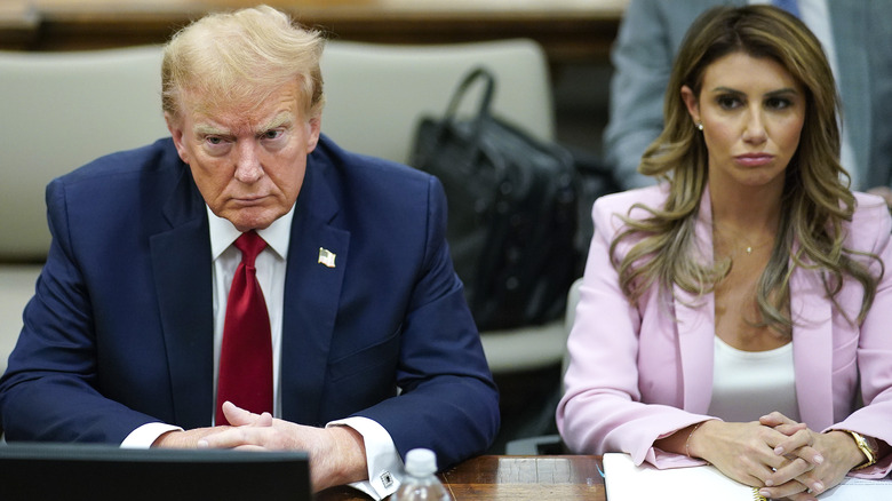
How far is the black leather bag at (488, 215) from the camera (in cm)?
627.7
